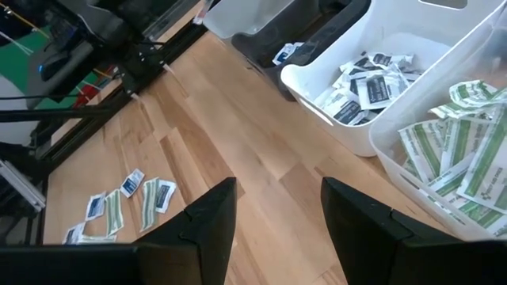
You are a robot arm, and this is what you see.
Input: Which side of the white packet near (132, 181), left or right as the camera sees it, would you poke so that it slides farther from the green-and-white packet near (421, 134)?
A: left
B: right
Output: B
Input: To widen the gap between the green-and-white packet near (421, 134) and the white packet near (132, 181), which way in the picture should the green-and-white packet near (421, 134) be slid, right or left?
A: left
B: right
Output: B
